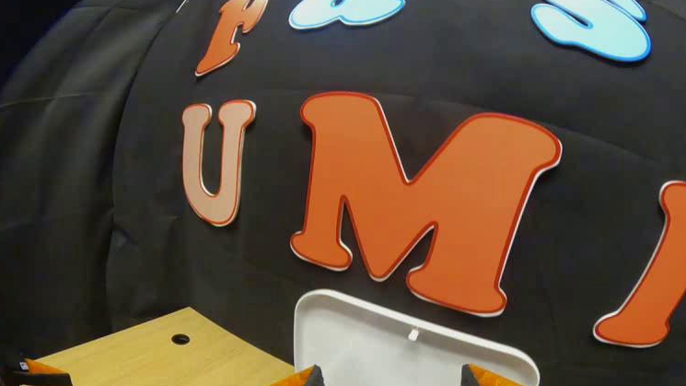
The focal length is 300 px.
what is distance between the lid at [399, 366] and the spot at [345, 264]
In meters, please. 0.248
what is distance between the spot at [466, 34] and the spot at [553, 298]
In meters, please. 0.398
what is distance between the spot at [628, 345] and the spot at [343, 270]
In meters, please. 0.473
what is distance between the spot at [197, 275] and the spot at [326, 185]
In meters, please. 0.480
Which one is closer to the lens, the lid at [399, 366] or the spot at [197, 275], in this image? lid at [399, 366]
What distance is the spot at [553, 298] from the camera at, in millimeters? 279
